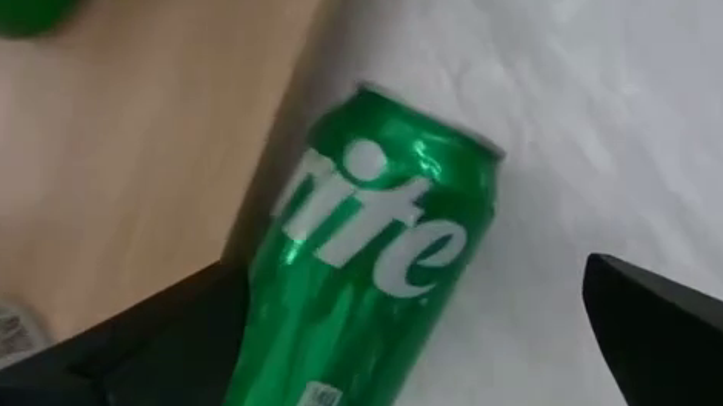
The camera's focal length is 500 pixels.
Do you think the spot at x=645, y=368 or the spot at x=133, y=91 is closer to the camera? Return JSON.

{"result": "spot at x=645, y=368"}

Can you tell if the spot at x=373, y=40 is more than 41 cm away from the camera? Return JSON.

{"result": false}

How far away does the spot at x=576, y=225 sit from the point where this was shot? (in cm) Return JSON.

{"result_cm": 18.4}

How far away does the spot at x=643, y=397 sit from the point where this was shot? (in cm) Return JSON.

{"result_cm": 9.2}

